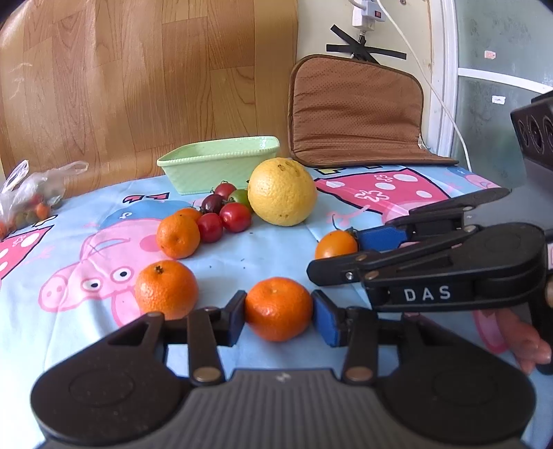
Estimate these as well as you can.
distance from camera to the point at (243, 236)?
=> around 237 mm
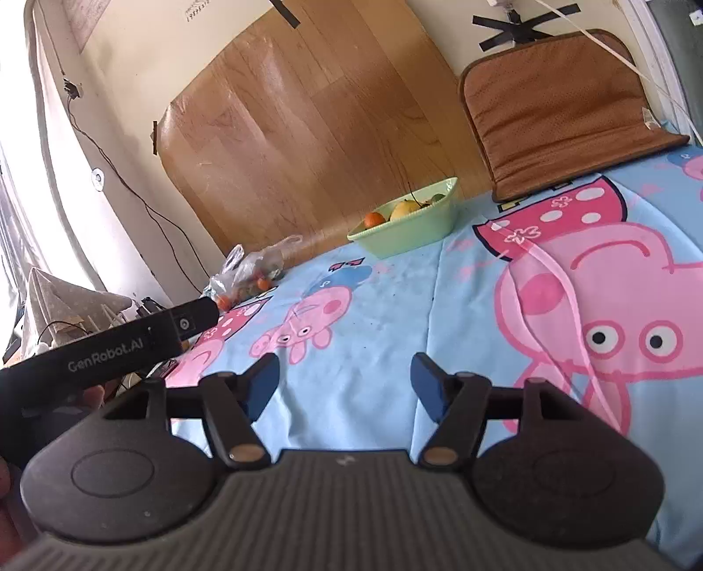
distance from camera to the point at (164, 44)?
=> around 610 mm
